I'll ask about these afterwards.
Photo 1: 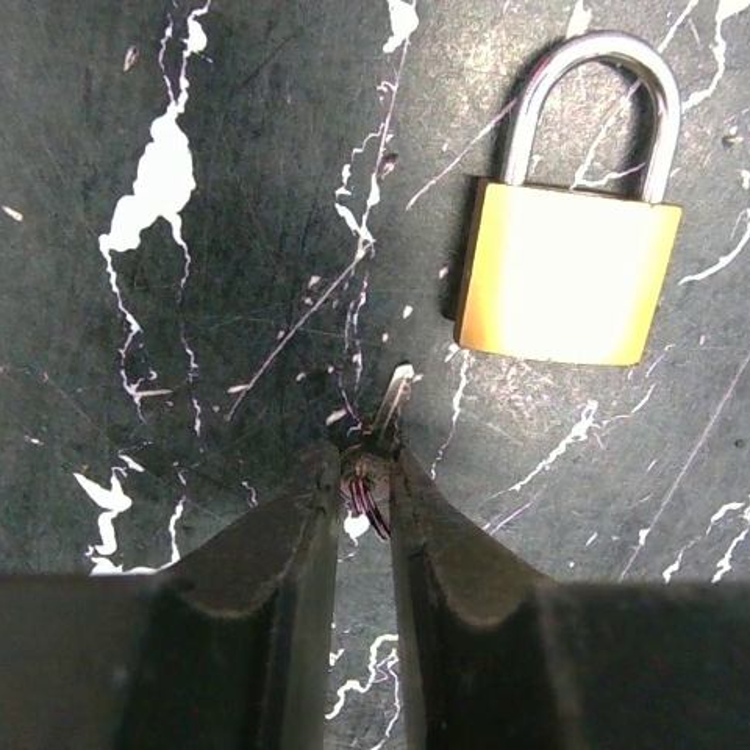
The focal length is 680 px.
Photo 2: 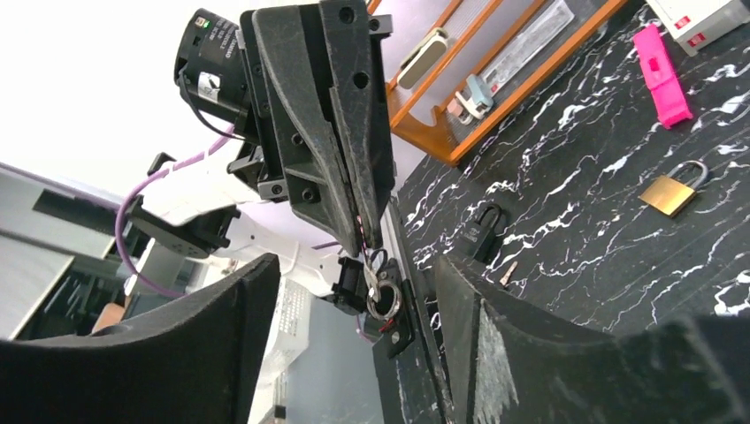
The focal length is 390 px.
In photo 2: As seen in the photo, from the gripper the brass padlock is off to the right.
